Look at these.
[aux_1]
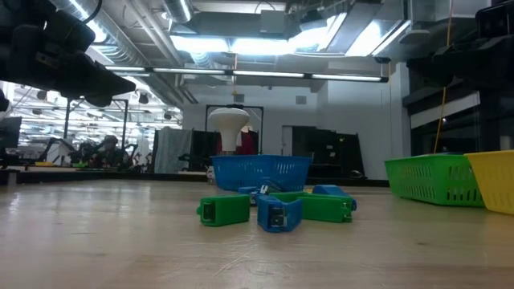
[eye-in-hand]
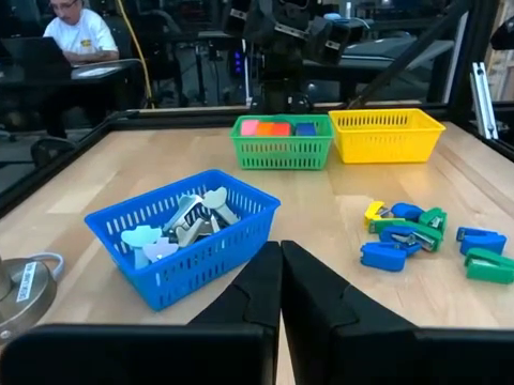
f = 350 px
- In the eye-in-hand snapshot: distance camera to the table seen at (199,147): 62cm
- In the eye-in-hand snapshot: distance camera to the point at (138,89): 225cm
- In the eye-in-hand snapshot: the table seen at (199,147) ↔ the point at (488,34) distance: 55cm
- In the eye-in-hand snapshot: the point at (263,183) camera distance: 49cm
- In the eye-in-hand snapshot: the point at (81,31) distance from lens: 209cm
